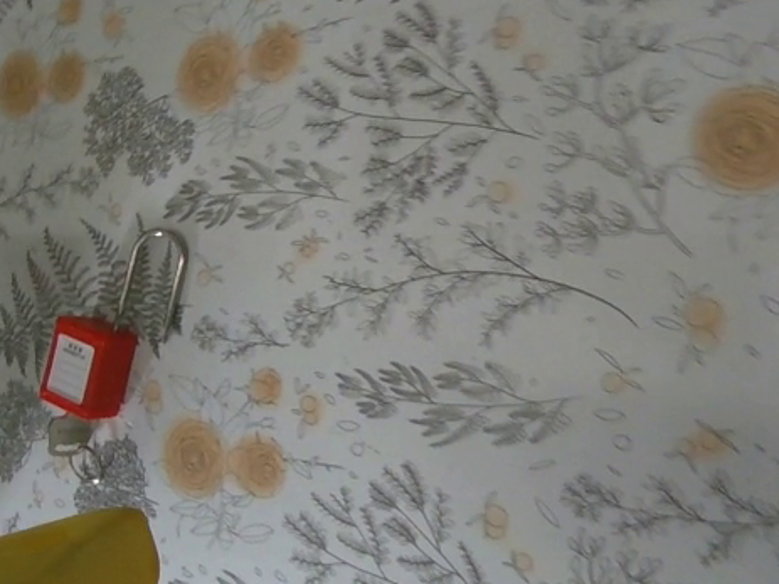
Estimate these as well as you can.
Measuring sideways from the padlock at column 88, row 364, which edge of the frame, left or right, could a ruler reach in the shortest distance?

left

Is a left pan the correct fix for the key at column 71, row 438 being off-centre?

yes

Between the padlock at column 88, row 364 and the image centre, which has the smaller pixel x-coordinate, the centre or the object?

the object

